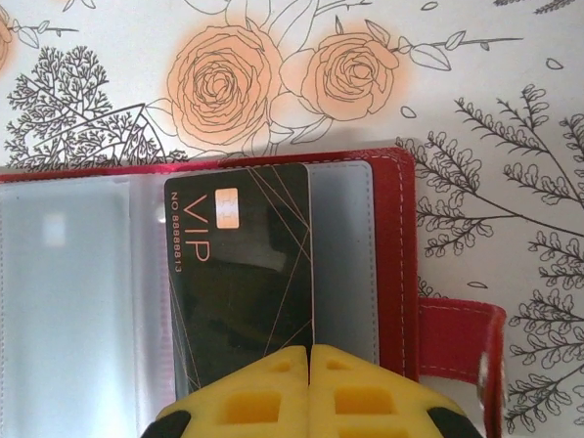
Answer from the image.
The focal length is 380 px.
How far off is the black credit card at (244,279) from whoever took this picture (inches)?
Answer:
About 3.8 in.
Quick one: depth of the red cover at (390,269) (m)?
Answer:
Somewhere near 0.101 m.
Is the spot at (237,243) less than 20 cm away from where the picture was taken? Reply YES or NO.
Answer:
YES
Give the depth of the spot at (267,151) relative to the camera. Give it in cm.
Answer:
Close to 11.8 cm.
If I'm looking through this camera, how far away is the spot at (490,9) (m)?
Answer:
About 0.100 m from the camera.
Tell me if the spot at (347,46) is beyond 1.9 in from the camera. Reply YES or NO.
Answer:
YES
